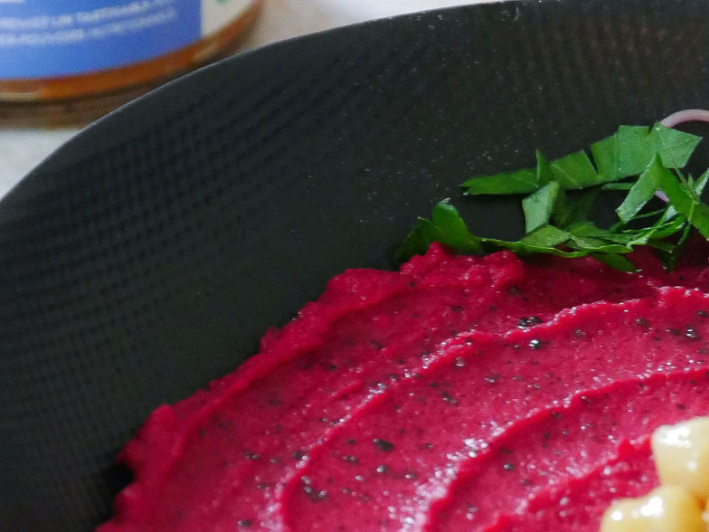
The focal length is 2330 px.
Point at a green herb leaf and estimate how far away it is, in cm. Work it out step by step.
Pixel: (595, 166)
Edge pixels: (467, 193), (699, 137)
Apparent size = √((699 - 467)² + (193 - 137)²) = 239 px
True size ≈ 3.1 cm
Distance = focal length × true size / apparent size = 2330 × 3.1 / 239 = 30.2 cm
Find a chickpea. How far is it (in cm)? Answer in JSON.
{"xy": [704, 451], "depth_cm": 23.8}
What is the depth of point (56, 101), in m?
0.34
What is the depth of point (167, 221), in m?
0.28
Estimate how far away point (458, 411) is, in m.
0.27
